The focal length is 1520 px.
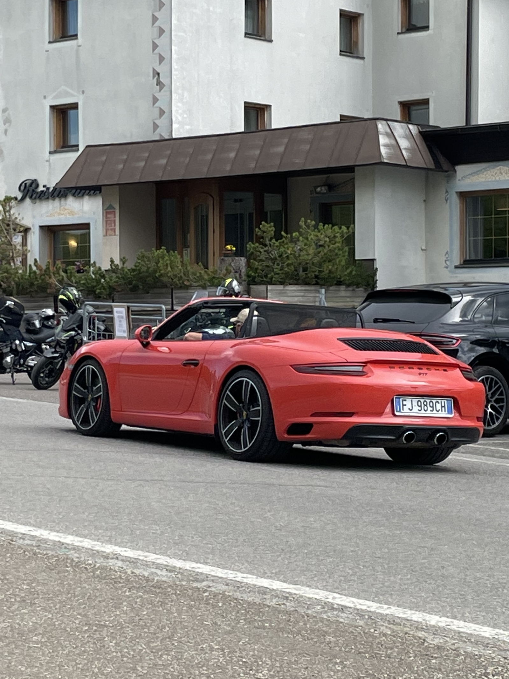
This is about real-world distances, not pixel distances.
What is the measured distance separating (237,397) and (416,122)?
30.9 meters

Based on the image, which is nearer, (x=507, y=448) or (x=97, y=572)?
(x=97, y=572)

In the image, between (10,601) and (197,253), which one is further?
(197,253)

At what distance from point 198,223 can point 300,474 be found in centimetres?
2757

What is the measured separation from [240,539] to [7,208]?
33.8 metres

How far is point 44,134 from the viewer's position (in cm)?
4167

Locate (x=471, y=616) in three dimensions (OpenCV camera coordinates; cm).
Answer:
(90, 115, 634)

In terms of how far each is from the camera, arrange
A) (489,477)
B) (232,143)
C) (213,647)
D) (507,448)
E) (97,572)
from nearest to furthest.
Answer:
(213,647)
(97,572)
(489,477)
(507,448)
(232,143)

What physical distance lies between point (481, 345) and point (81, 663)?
1125 centimetres

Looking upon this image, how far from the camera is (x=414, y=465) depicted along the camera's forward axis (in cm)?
1278

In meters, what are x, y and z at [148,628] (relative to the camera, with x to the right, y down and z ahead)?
(-0.42, 1.14, 6.02)

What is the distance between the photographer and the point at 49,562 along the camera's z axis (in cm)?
739

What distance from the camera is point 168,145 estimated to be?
3696 cm

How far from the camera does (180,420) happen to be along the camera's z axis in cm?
1294

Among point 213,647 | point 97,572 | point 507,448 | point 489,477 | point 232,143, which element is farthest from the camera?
point 232,143

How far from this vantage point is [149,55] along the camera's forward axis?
38639mm

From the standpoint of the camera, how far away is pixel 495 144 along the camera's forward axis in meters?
34.3

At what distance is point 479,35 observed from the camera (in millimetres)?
39941

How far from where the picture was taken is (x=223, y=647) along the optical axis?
5722mm

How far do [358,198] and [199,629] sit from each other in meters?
29.4

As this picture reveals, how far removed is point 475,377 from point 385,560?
275 inches

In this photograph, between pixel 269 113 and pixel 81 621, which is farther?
pixel 269 113

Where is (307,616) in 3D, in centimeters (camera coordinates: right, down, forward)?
(22, 114, 629)
